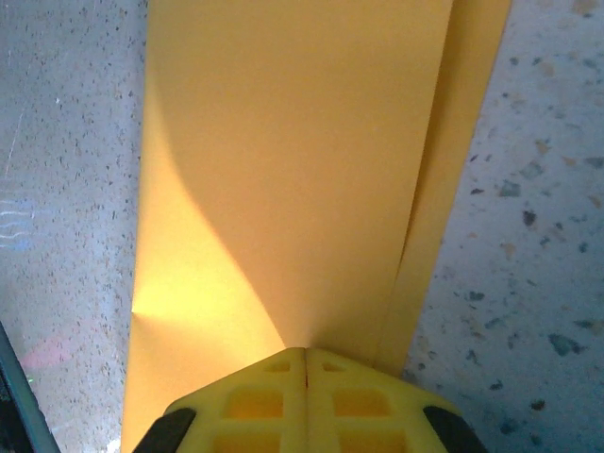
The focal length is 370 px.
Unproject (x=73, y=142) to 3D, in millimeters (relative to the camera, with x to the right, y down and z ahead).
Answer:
(-121, -46, 193)

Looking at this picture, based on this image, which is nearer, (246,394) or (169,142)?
(246,394)

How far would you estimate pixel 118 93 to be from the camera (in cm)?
15.5

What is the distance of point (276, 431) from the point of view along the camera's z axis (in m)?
0.06

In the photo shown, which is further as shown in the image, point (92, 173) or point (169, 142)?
point (92, 173)

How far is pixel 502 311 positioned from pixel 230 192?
0.07 metres

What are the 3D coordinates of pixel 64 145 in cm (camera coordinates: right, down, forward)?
(-13.1, -4.7, 20.1)

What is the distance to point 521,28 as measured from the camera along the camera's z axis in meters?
0.06

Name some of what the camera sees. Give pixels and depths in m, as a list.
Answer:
- paper [283, 170]: 0.093 m

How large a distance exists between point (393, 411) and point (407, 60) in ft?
0.21

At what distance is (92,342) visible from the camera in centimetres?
19.5

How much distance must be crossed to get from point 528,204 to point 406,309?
30 millimetres

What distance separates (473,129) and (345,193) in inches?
1.12

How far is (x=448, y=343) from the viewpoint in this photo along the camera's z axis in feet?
0.23

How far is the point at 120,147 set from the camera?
0.516 ft

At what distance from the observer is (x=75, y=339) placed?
21.2 cm

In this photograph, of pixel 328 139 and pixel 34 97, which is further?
pixel 34 97

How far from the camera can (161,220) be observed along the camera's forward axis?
0.13 m
